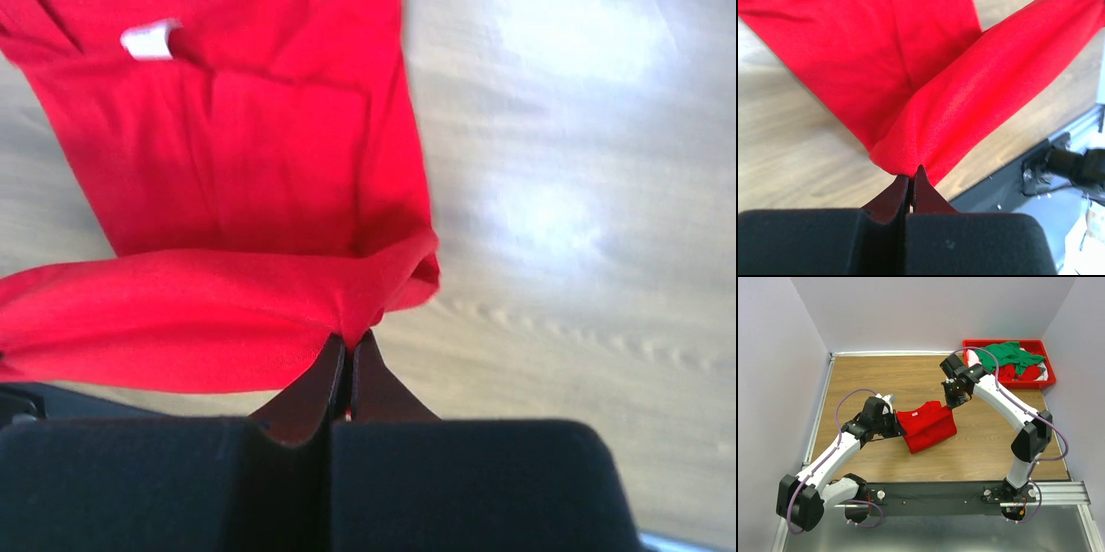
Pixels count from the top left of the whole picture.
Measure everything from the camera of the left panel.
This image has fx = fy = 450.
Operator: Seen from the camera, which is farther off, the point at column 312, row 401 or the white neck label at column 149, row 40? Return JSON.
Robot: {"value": "white neck label at column 149, row 40"}
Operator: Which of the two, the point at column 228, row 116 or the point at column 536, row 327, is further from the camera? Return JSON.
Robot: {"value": "point at column 536, row 327"}
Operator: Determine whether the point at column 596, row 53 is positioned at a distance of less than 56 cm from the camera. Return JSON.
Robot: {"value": true}
